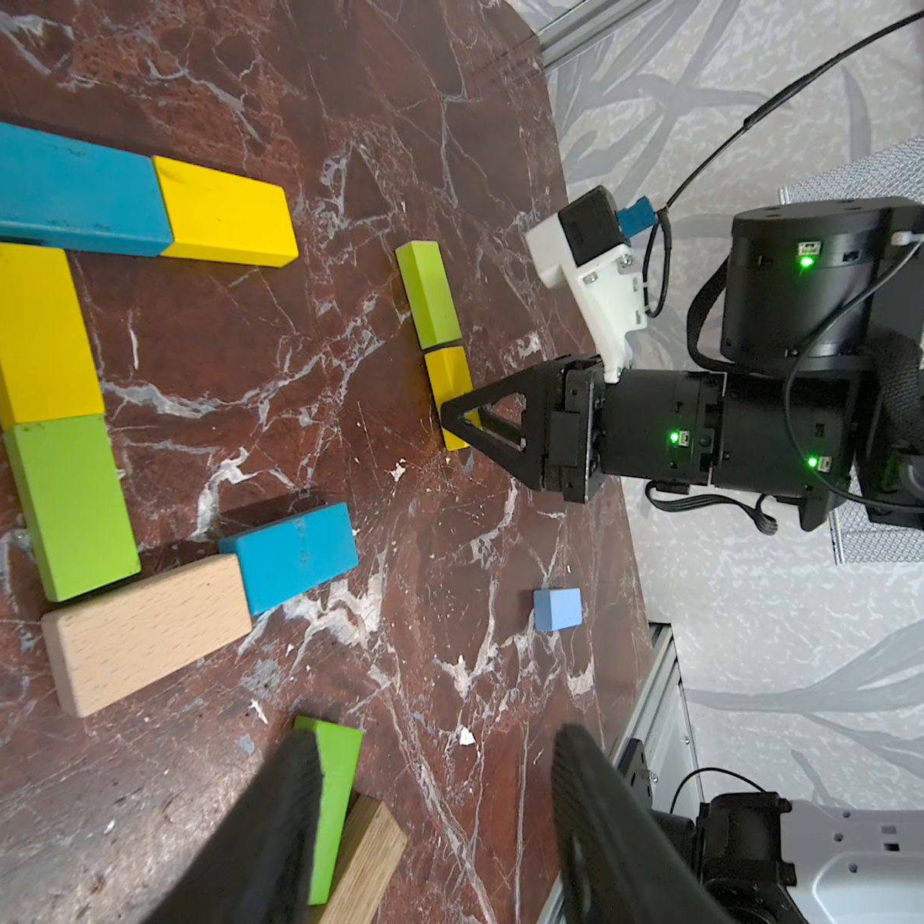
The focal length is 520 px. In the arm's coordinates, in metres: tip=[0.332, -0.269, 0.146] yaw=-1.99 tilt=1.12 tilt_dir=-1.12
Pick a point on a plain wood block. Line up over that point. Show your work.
Plain wood block: pixel (119, 640)
Where the gripper would land: (136, 701)
Offset right in the image ≈ -0.009 m
Offset up in the image ≈ 0.017 m
Image right, in the arm's axes = (cos(yaw), sin(yaw)) = (cos(-1.99), sin(-1.99)) = (-0.407, -0.913)
Image up, in the arm's axes = (-sin(yaw), cos(yaw)) = (0.913, -0.407)
Move = offset right × image right + offset up × image up = -0.009 × (-0.407, -0.913) + 0.017 × (0.913, -0.407) = (0.019, 0.001) m
Target = tip + move = (0.332, -0.269) + (0.019, 0.001) = (0.351, -0.268) m
Distance to move = √(0.019² + 0.001²) = 0.019 m
Lined up before moving (within 0.02 m)? 0.019 < 0.02, so yes
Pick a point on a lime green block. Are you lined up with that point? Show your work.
Lime green block: pixel (340, 739)
Where the gripper would land: (136, 701)
Offset right in the image ≈ 0.088 m
Offset up in the image ≈ -0.023 m
Image right, in the arm's axes = (cos(yaw), sin(yaw)) = (cos(-1.99), sin(-1.99)) = (-0.407, -0.913)
Image up, in the arm's axes = (-sin(yaw), cos(yaw)) = (0.913, -0.407)
Move = offset right × image right + offset up × image up = 0.088 × (-0.407, -0.913) + (-0.023) × (0.913, -0.407) = (-0.057, -0.071) m
Target = tip + move = (0.332, -0.269) + (-0.057, -0.071) = (0.275, -0.340) m
Distance to move = √((-0.057)² + (-0.071)²) = 0.091 m
Lined up (within 0.02 m)? 0.091 ≥ 0.02, so no
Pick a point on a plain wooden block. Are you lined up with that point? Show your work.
Plain wooden block: pixel (371, 848)
Where the gripper would land: (136, 701)
Offset right in the image ≈ 0.112 m
Offset up in the image ≈ -0.069 m
Image right, in the arm's axes = (cos(yaw), sin(yaw)) = (cos(-1.99), sin(-1.99)) = (-0.407, -0.913)
Image up, in the arm's axes = (-sin(yaw), cos(yaw)) = (0.913, -0.407)
Move = offset right × image right + offset up × image up = 0.112 × (-0.407, -0.913) + (-0.069) × (0.913, -0.407) = (-0.109, -0.074) m
Target = tip + move = (0.332, -0.269) + (-0.109, -0.074) = (0.223, -0.343) m
Distance to move = √((-0.109)² + (-0.074)²) = 0.132 m
Lined up (within 0.02 m)? 0.132 ≥ 0.02, so no
